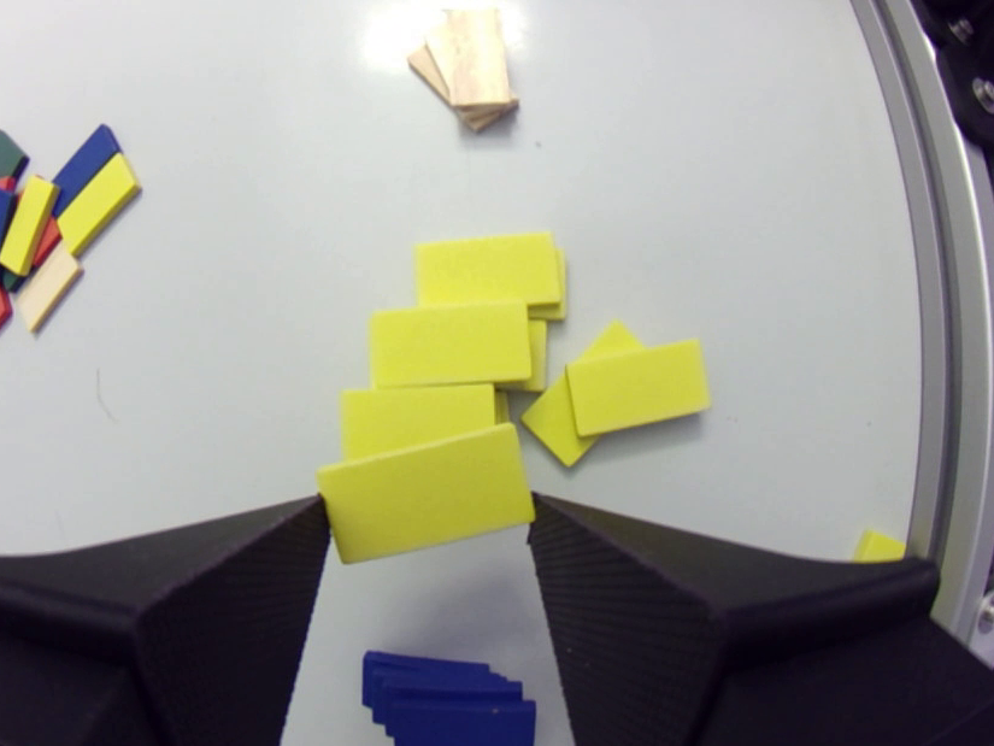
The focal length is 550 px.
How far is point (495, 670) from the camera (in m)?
0.162
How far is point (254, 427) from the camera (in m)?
0.177
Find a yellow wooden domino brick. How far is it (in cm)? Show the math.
Position in the image: (398, 418)
Edges: (341, 425), (494, 418)
Span in pixels = √((494 − 341)² + (425 − 418)²) = 153 px
Real span ≈ 4.1 cm
Distance from the camera = focal length × real span / span in pixels = 550 × 4.1 / 153 = 14.7 cm
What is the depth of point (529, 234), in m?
0.155
